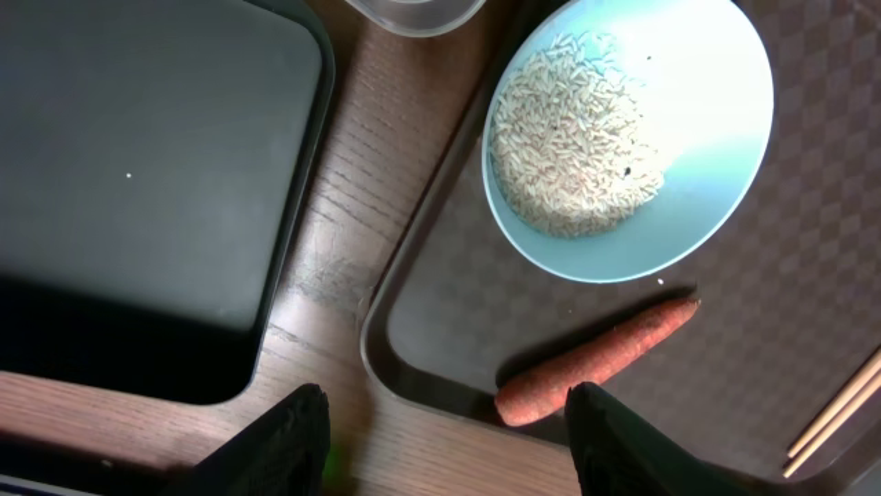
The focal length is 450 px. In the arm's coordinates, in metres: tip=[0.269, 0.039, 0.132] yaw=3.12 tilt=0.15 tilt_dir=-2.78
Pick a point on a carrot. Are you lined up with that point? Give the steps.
Carrot: at (530, 397)
Where the gripper would land: (402, 204)
Offset right in the picture ~ 0.068 m
Offset up in the picture ~ -0.109 m
Picture right, in the arm's axes = (cos(yaw), sin(yaw)) = (cos(3.12), sin(3.12)) = (-1.000, 0.022)
Picture up, in the arm's axes = (-sin(yaw), cos(yaw)) = (-0.022, -1.000)
Move = offset right * picture right + offset up * picture up = 0.068 * (-1.000, 0.022) + (-0.109) * (-0.022, -1.000) = (-0.066, 0.110) m
Target = tip + move = (0.269, 0.039) + (-0.066, 0.110) = (0.203, 0.149) m
Length of the move = sqrt((-0.066)**2 + 0.110**2) = 0.128 m
Lined up (within 0.02 m)? 0.128 >= 0.02, so no
